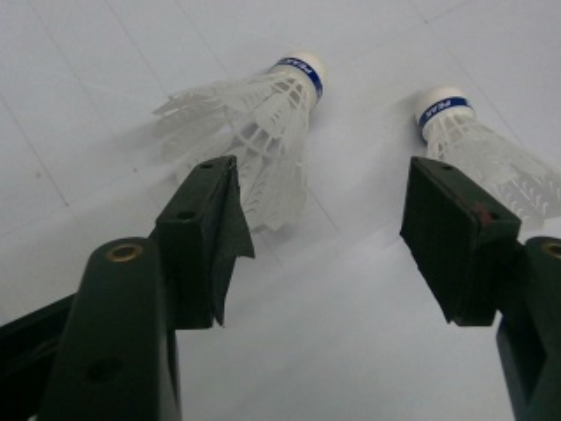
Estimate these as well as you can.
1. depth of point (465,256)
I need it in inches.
3 in
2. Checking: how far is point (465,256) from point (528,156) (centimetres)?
9 cm
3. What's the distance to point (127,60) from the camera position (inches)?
7 in
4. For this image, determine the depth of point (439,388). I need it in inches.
6 in
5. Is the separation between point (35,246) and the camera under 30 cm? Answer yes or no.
yes
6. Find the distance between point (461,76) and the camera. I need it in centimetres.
21 cm
